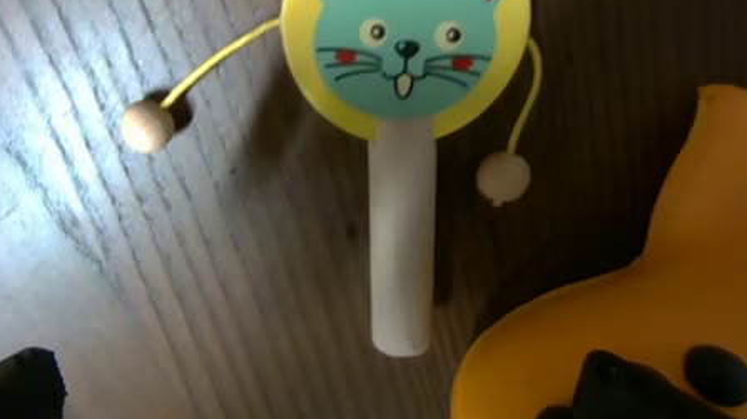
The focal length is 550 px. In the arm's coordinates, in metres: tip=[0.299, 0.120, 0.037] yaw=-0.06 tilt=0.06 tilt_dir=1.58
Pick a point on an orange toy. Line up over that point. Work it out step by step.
Orange toy: pixel (731, 284)
Spot straight below the gripper: (307, 241)
Gap right in the picture: about 0.082 m
Gap up in the picture: about 0.011 m, ignoring height (the point only appears below the landing spot because of the viewpoint)
Picture right, in the arm's axes = (cos(yaw), sin(yaw)) = (cos(-0.06), sin(-0.06)) = (0.998, -0.060)
Picture up, in the arm's axes = (-sin(yaw), cos(yaw)) = (0.060, 0.998)
Move = gap right * picture right + gap up * picture up = 0.082 * (0.998, -0.060) + 0.011 * (0.060, 0.998) = (0.082, 0.006) m
Target = tip + move = (0.299, 0.120) + (0.082, 0.006) = (0.381, 0.126) m
Length of the move = sqrt(0.082^2 + 0.006^2) = 0.082 m
Lined up to begin with (within 0.02 m)? 0.082 >= 0.02, so no
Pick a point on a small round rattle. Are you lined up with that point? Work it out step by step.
Small round rattle: pixel (403, 14)
Spot straight below the gripper: (307, 241)
Gap right in the picture: about 0.020 m
Gap up in the picture: about 0.057 m
Picture right, in the arm's axes = (cos(yaw), sin(yaw)) = (cos(-0.06), sin(-0.06)) = (0.998, -0.060)
Picture up, in the arm's axes = (-sin(yaw), cos(yaw)) = (0.060, 0.998)
Move = gap right * picture right + gap up * picture up = 0.020 * (0.998, -0.060) + 0.057 * (0.060, 0.998) = (0.023, 0.056) m
Target = tip + move = (0.299, 0.120) + (0.023, 0.056) = (0.322, 0.176) m
Length of the move = sqrt(0.023^2 + 0.056^2) = 0.061 m
Lined up (within 0.02 m)? 0.061 >= 0.02, so no
